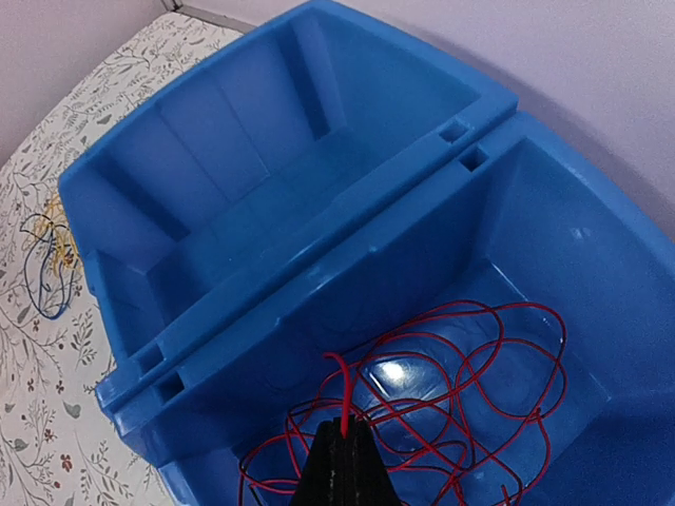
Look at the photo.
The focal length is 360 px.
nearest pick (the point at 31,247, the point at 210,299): the point at 210,299
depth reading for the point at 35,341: 266 millimeters
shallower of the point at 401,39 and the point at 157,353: the point at 157,353
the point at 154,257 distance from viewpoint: 249 millimeters
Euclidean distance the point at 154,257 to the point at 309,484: 233 millimeters
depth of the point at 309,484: 63 millimeters
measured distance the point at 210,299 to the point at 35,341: 315 millimeters
